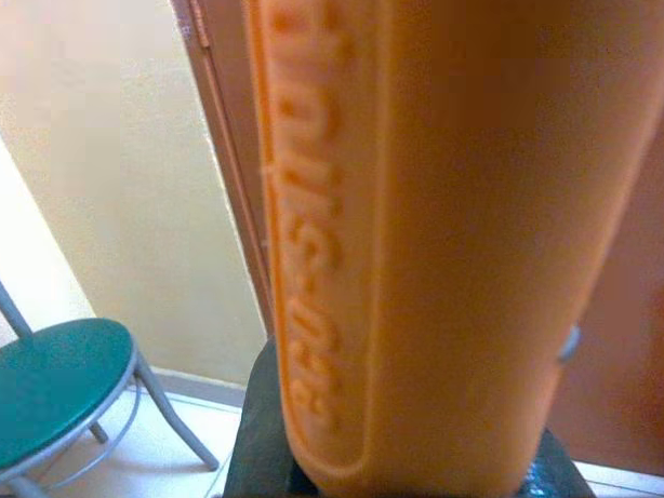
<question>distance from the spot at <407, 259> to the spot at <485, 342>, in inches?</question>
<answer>The distance is about 0.6 in.</answer>
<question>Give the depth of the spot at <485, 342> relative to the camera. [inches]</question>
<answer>That's 2.0 in.</answer>
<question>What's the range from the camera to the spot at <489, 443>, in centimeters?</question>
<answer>Looks like 5.9 cm.</answer>
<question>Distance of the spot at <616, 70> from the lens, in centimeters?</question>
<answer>I'd say 4.1 cm.</answer>
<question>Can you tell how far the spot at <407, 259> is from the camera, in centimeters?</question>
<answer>The camera is 4.9 cm from the spot at <407, 259>.</answer>
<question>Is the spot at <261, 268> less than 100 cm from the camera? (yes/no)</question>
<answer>yes</answer>
